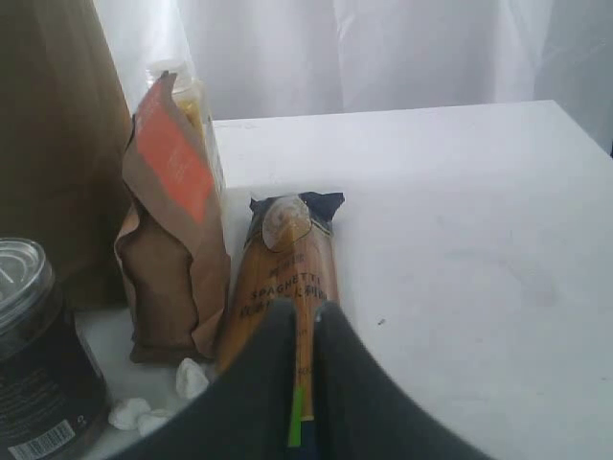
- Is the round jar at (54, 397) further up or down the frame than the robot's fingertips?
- down
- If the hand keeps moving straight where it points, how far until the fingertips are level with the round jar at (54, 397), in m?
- 0.105 m
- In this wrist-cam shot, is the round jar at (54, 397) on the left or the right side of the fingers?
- left
